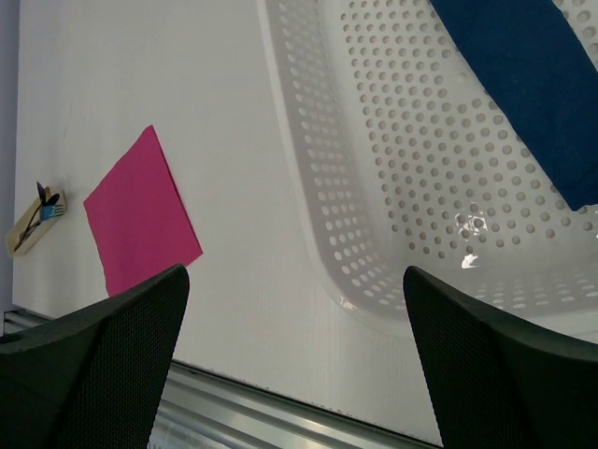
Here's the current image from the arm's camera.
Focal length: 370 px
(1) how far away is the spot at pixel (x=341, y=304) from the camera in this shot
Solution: Roughly 0.245 m.
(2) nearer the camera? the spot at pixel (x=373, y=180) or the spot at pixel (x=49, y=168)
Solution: The spot at pixel (x=373, y=180).
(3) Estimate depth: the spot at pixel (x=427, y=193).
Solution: Roughly 0.295 m.
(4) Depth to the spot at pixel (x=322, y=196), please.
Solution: Roughly 0.278 m.
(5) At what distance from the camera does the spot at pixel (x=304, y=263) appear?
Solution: Roughly 0.362 m.
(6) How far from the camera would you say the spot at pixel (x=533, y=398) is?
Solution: Roughly 0.065 m.
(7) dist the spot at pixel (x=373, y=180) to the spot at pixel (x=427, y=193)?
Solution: Roughly 0.048 m.
